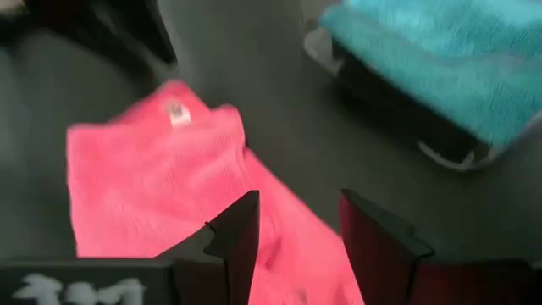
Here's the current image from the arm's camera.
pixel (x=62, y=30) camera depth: 20.2 centimeters
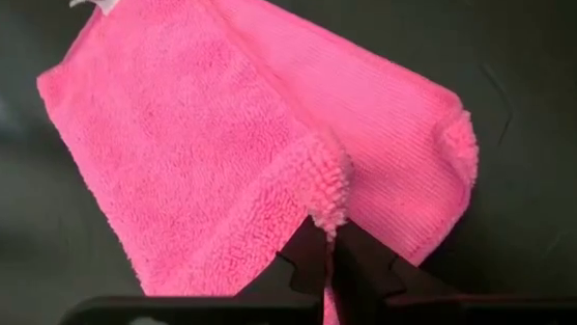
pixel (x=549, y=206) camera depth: 13.0 centimeters
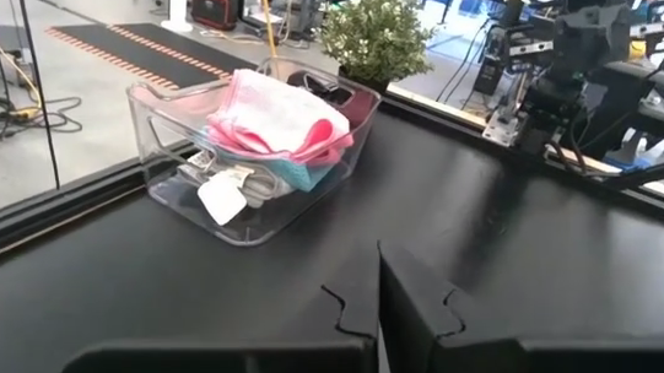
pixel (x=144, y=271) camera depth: 32.9 centimeters
